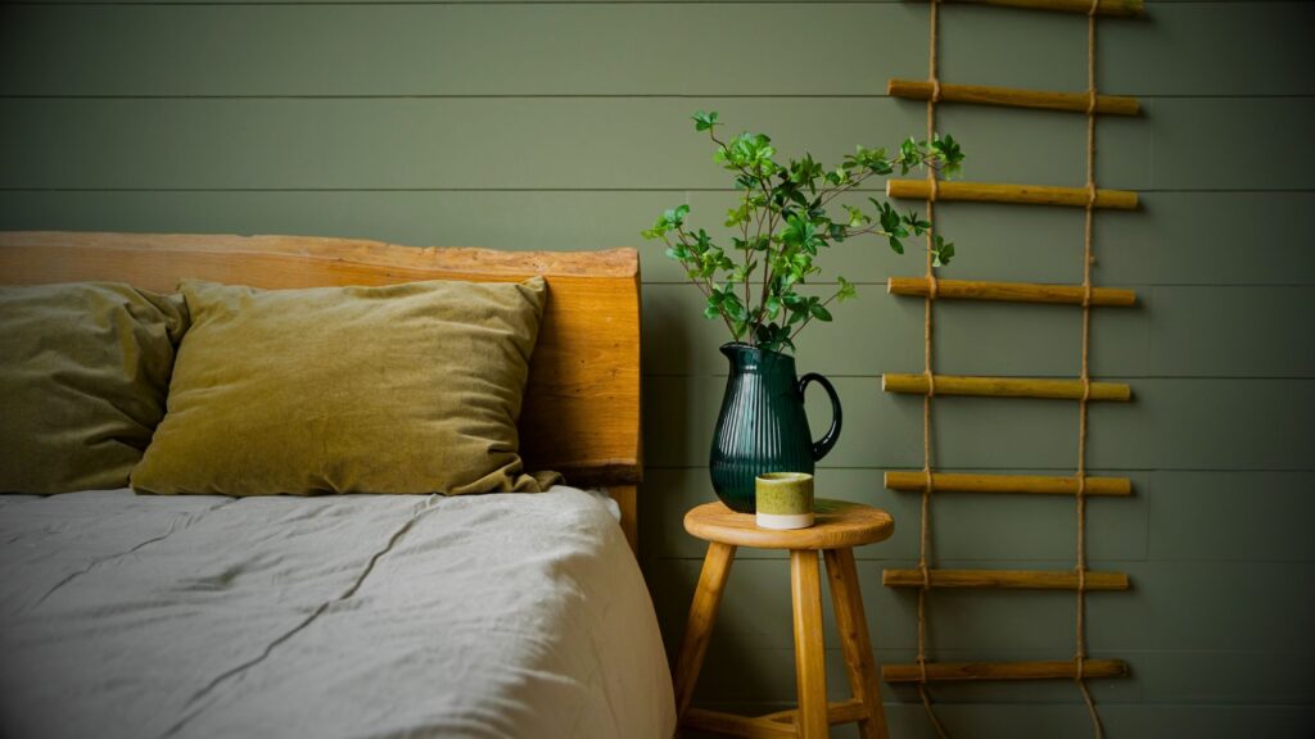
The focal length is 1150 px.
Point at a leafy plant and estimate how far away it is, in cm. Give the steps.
Location: (790, 230)
Edges: (691, 280), (959, 152)
Apparent size = √((959 - 691)² + (280 - 152)²) = 297 px
Actual size ≈ 44.6 cm
Distance from the camera = focal length · actual size / apparent size = 1150 · 44.6 / 297 = 172.7 cm
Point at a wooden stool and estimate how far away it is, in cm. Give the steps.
Location: (808, 619)
Edges: (791, 734), (816, 503)
Apparent size = √((816 - 791)² + (734 - 503)²) = 232 px
Actual size ≈ 33.9 cm
Distance from the camera = focal length · actual size / apparent size = 1150 · 33.9 / 232 = 168.0 cm
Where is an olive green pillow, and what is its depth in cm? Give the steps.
Location: (349, 391)
Edges: (168, 412), (528, 372)
Apparent size = √((528 - 168)² + (412 - 372)²) = 362 px
Actual size ≈ 50.5 cm
Distance from the camera = focal length · actual size / apparent size = 1150 · 50.5 / 362 = 160.4 cm
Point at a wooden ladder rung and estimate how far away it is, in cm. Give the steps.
Location: (1010, 194)
Edges: (886, 189), (1137, 202)
Apparent size = √((1137 - 886)² + (202 - 189)²) = 251 px
Actual size ≈ 42.8 cm
Distance from the camera = focal length · actual size / apparent size = 1150 · 42.8 / 251 = 196.1 cm
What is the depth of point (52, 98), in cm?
199.3
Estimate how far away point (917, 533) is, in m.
1.997
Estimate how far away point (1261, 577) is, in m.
2.011
